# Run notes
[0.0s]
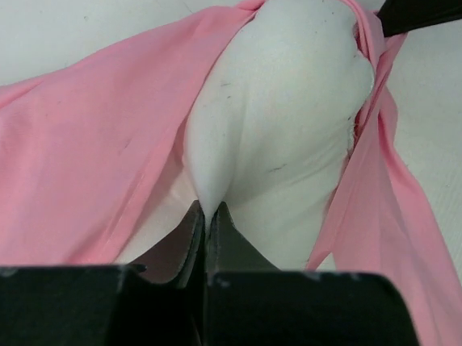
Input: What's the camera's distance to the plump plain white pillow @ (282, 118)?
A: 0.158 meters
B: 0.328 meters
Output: A: 0.158 meters
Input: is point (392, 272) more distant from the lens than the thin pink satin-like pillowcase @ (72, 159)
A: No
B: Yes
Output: A: No
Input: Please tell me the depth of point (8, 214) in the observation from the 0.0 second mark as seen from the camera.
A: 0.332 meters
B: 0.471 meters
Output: A: 0.332 meters
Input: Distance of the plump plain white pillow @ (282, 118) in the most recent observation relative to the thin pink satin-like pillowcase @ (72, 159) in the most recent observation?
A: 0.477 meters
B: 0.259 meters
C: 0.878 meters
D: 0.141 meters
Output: B: 0.259 meters
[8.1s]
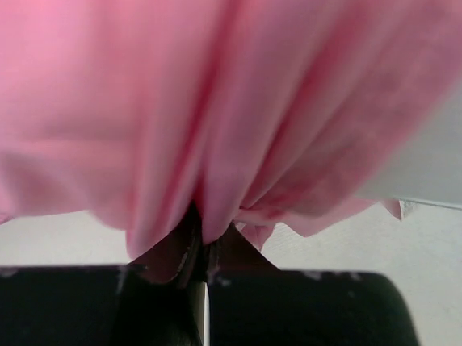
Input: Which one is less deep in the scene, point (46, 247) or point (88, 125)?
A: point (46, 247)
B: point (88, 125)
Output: B: point (88, 125)
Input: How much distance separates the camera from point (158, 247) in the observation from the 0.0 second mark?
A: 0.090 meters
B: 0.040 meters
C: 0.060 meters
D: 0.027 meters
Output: A: 0.090 meters
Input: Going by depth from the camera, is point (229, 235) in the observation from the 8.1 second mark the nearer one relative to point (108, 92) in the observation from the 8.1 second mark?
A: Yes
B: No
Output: A: Yes
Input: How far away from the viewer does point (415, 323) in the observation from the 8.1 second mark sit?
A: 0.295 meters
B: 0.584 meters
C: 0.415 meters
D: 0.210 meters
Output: A: 0.295 meters
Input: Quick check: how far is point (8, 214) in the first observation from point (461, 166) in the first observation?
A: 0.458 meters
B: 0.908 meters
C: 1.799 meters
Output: A: 0.458 meters
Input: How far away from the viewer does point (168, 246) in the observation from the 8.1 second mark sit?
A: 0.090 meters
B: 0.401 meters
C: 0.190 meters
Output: A: 0.090 meters
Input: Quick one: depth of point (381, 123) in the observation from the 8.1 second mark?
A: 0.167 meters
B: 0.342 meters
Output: A: 0.167 meters
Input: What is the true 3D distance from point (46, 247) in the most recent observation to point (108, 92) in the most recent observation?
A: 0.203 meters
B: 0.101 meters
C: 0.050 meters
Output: A: 0.203 meters
